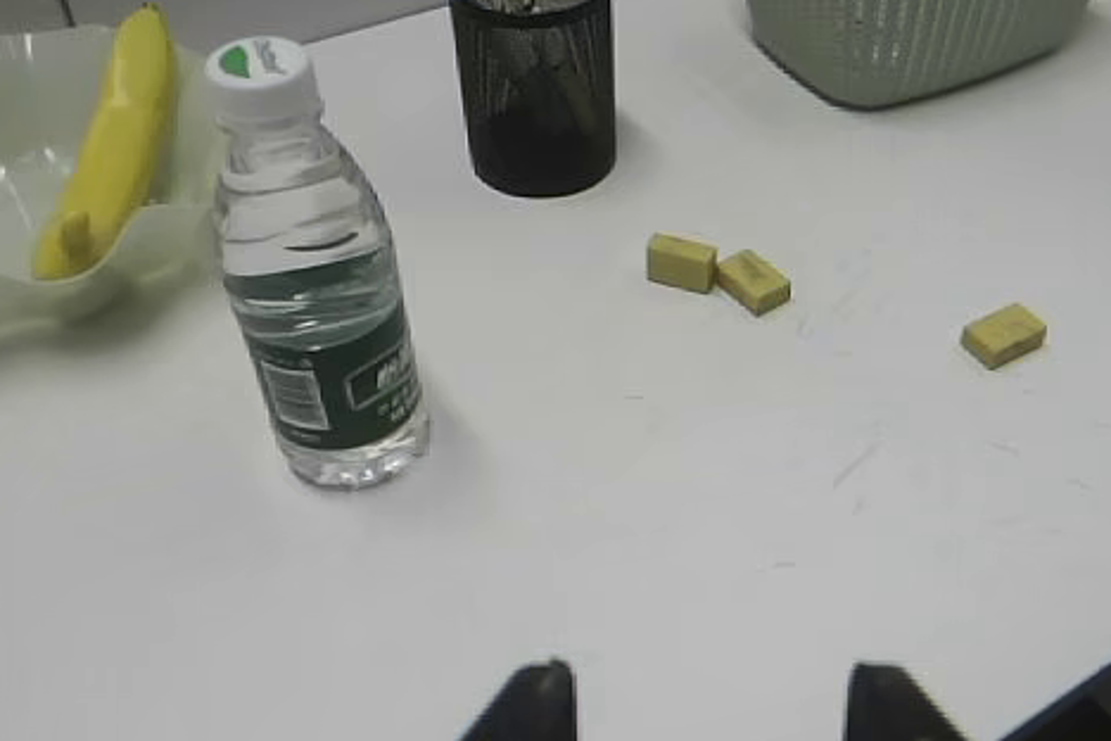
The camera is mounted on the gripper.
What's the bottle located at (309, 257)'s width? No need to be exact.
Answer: 6 centimetres
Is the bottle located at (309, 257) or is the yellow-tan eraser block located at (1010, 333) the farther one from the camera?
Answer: the yellow-tan eraser block
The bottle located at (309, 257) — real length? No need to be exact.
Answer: 17 centimetres
